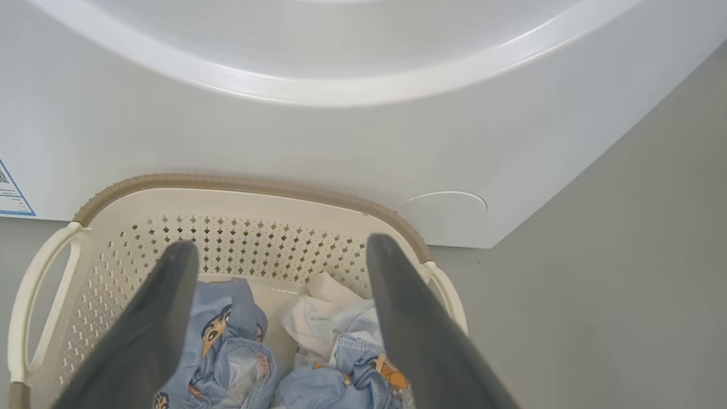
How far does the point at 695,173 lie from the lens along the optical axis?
2.650 ft

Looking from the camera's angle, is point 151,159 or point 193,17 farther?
point 151,159

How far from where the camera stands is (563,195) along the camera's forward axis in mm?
668

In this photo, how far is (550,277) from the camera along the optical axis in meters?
0.58

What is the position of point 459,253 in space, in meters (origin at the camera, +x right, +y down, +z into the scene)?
(0.116, 0.059, 0.553)

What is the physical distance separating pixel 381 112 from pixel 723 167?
0.82m

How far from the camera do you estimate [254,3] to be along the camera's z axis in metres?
0.25

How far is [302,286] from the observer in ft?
1.45

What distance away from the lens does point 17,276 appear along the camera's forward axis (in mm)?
367

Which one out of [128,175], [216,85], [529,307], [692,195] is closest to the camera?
[216,85]

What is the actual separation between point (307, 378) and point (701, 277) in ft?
2.01

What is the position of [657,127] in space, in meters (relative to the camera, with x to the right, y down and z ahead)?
(0.533, -0.142, 0.849)

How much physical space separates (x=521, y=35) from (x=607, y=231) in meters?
0.46

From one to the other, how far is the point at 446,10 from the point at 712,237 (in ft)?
2.21

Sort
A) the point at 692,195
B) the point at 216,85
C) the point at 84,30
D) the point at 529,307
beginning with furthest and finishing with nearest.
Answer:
the point at 692,195
the point at 529,307
the point at 216,85
the point at 84,30

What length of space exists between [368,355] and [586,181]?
517 mm

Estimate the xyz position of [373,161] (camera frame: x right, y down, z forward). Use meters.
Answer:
(0.009, -0.036, 0.374)

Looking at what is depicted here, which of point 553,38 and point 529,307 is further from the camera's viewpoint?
point 529,307

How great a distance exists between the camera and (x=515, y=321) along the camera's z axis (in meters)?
0.53

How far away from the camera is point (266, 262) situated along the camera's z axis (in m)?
0.44

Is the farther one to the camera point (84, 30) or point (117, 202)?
point (117, 202)

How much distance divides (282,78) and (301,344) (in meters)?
0.23

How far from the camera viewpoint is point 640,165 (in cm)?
77.0
